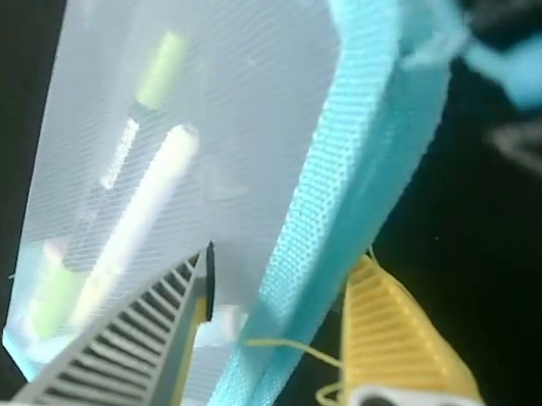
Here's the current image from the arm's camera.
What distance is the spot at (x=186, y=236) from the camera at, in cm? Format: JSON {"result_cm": 16.2}
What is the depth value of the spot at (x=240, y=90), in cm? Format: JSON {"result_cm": 15.1}
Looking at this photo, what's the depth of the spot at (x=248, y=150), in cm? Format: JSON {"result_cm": 14.8}
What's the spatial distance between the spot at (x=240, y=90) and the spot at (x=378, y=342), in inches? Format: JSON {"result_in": 3.9}
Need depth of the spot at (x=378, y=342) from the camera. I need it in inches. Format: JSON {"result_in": 3.0}
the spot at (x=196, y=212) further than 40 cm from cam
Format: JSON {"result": false}
